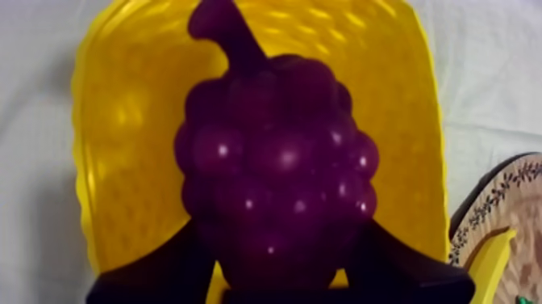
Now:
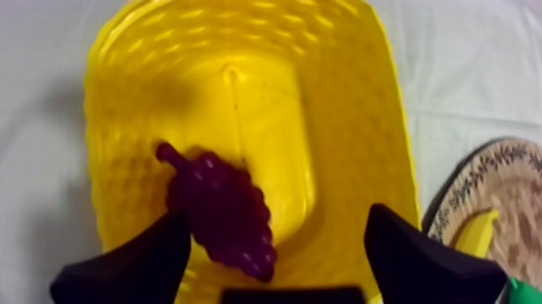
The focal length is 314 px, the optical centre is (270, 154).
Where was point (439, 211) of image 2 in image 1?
[459, 231]
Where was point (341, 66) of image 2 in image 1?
[371, 71]
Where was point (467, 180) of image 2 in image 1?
[489, 198]
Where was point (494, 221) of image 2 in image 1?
[511, 240]
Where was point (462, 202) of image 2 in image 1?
[482, 221]
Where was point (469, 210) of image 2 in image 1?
[488, 229]
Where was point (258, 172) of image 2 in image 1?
hidden
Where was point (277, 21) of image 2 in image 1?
[301, 15]
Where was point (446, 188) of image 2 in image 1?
[467, 206]
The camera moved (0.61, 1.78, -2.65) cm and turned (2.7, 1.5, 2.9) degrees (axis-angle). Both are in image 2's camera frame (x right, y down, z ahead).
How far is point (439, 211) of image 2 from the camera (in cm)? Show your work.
In image 1: (459, 231)
Lens distortion: too large to triangulate
Depth ≈ 28.8 cm
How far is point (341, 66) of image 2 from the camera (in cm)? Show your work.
In image 1: (371, 71)
Lens distortion: too large to triangulate
Depth ≈ 23.2 cm
